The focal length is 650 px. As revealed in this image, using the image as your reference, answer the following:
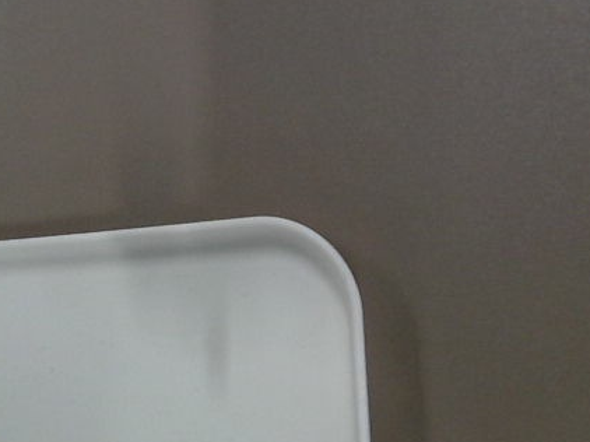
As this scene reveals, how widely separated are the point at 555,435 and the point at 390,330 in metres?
0.061

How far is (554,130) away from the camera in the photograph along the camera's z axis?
207mm

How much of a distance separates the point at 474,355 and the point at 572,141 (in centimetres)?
7.4

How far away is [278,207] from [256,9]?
7.2cm

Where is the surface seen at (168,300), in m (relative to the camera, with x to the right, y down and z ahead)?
(-0.045, 0.028, 0.229)

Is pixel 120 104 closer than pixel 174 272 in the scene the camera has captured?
No

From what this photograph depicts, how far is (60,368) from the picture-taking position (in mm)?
232

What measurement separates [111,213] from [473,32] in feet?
0.484

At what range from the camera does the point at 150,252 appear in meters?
0.232

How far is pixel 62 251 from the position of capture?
0.237 metres

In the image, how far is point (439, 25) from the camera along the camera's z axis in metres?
0.218

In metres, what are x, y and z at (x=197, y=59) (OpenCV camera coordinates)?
(-0.036, -0.060, 0.245)

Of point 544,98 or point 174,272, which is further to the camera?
point 174,272

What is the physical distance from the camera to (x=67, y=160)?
0.261 meters

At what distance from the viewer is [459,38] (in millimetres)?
216

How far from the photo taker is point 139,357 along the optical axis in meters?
0.229

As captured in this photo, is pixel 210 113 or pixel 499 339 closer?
pixel 499 339

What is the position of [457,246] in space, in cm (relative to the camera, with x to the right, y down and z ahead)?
(5.4, 0.9, 21.4)

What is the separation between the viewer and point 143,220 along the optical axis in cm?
25.0

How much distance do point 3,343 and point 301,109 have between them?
5.50 inches

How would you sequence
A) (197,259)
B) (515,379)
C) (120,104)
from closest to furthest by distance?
(515,379) → (197,259) → (120,104)

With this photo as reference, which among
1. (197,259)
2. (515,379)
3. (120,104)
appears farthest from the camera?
(120,104)
